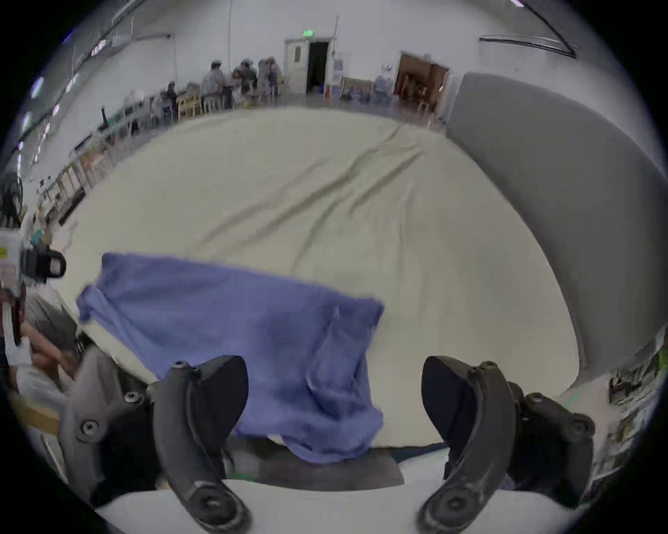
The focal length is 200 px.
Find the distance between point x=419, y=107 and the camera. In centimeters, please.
around 502.6 centimeters
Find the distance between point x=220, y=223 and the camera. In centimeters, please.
around 31.2 centimeters
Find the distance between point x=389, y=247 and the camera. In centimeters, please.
around 31.3 centimeters
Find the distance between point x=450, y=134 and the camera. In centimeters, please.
around 89.9 centimeters
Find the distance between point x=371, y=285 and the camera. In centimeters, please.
around 26.8 centimeters
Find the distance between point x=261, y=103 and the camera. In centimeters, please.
around 336.4 centimeters
